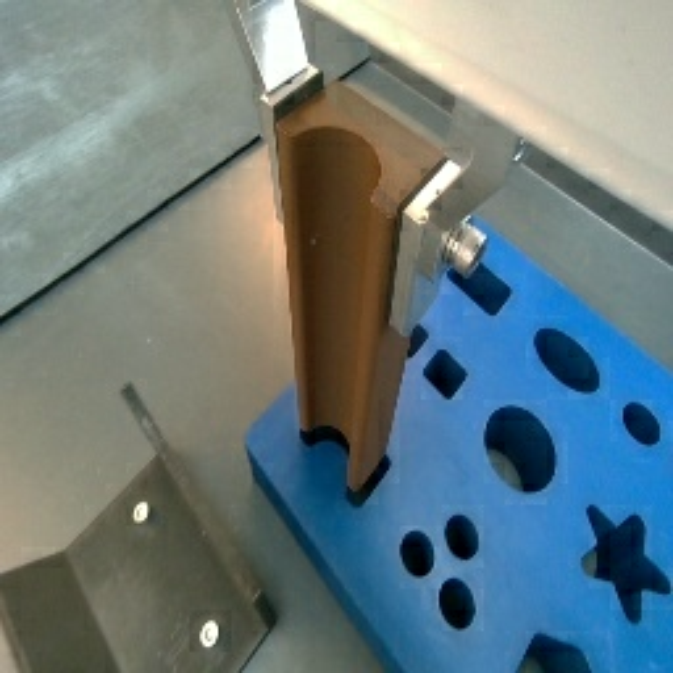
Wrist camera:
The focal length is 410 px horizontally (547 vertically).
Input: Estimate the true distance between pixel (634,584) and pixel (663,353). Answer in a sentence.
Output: Pixel (663,353) lies at a distance from pixel (634,584) of about 17.8 centimeters.
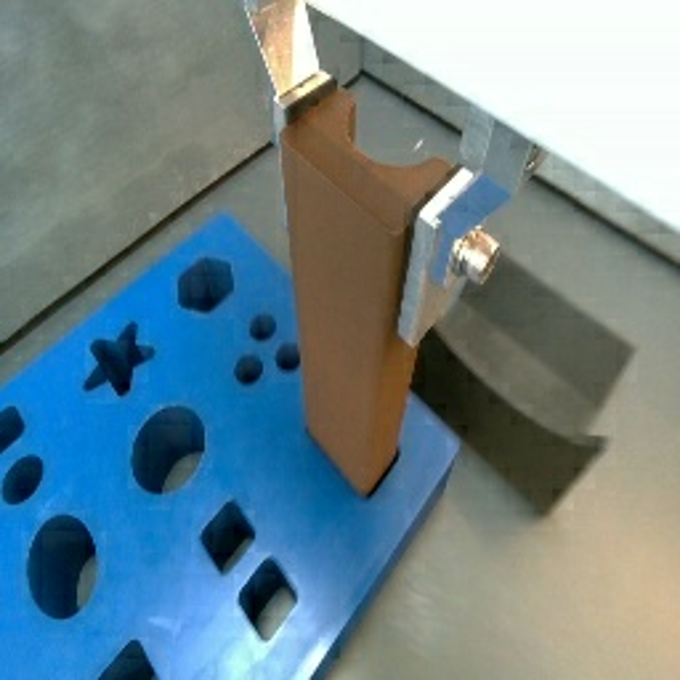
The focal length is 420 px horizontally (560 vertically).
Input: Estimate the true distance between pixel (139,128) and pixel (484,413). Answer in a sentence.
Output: Pixel (484,413) lies at a distance from pixel (139,128) of about 34.8 centimeters.
